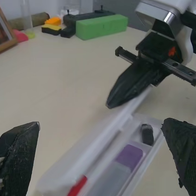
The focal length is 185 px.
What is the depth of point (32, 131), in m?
0.090
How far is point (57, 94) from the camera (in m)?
0.391
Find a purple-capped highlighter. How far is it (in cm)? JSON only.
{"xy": [126, 156], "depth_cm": 25.9}
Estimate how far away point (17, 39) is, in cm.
61.0
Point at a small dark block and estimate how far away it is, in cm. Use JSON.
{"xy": [147, 134], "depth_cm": 27.3}
